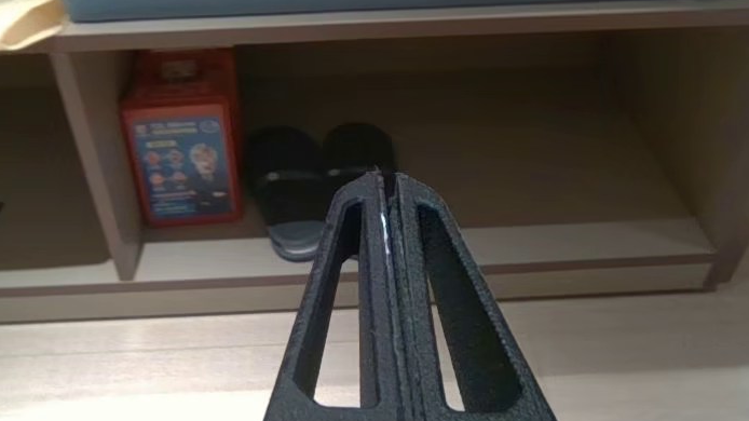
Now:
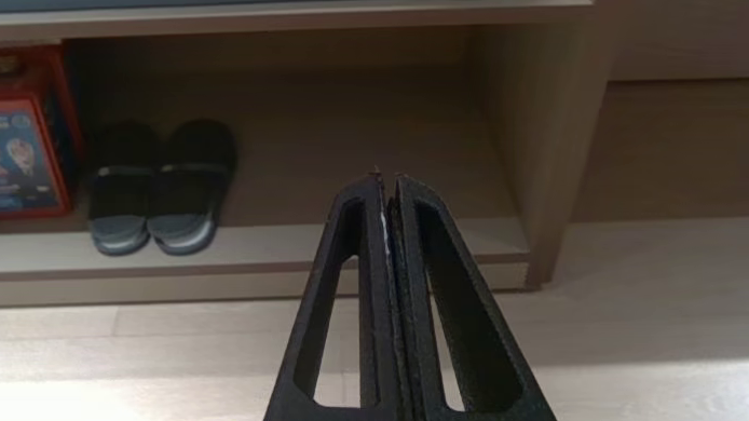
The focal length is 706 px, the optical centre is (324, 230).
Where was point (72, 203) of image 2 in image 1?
[242, 209]
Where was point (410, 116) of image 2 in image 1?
[557, 117]
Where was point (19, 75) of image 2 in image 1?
[199, 79]
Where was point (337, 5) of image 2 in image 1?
[583, 8]
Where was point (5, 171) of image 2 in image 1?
[185, 176]
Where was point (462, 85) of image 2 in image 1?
[601, 86]
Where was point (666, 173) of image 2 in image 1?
out of view
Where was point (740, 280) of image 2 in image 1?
out of view
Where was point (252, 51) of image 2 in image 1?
[387, 53]
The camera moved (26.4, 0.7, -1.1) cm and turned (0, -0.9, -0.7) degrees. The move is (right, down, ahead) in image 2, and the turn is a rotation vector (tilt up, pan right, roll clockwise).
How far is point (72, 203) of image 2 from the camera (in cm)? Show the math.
Same point in image 1: (242, 209)
Lens distortion: small
Without the rotation = (242, 209) rotated by (0, 0.9, 0.7) degrees = (253, 208)
Parallax in x = 253 - 72 = 181 px
Pixels from centre = 253 - 324 = -71 px
Depth = (focal length * move right - pixels from centre * move ahead) / parallax = (706 * 26.4 - (-71) * (-1.1)) / 181 = (18638.4 - 78.1) / 181 = 18560.3 / 181 = 102.5 cm
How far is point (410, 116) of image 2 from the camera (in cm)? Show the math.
Same point in image 1: (557, 117)
Lens distortion: small
Without the rotation = (557, 117) rotated by (0, 0.9, 0.7) degrees = (571, 119)
Parallax in x = 571 - 410 = 161 px
Pixels from centre = 571 - 324 = 247 px
Depth = (focal length * move right - pixels from centre * move ahead) / parallax = (706 * 26.4 - 247 * (-1.1)) / 161 = (18638.4 - (-271.7)) / 161 = 18910.1 / 161 = 117.5 cm
